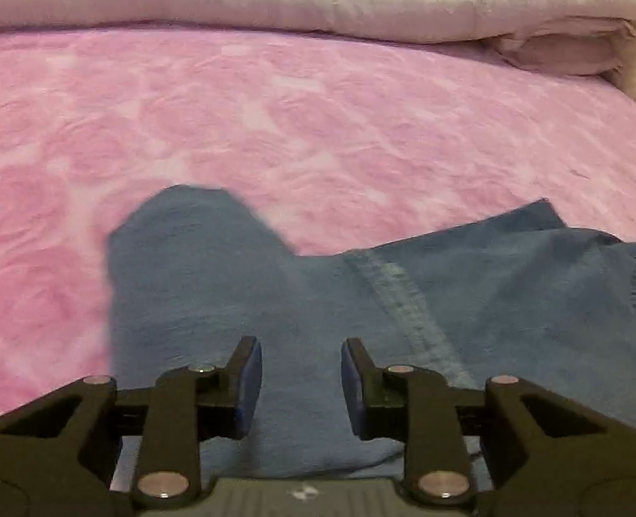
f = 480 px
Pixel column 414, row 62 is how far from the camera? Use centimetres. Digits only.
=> 76.5
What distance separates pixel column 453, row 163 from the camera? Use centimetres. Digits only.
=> 55.0
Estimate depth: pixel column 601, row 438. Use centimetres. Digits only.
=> 6.7
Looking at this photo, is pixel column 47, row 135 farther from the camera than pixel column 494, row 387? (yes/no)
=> Yes
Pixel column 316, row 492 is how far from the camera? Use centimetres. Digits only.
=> 6.2
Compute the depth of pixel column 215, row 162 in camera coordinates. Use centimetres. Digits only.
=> 45.7
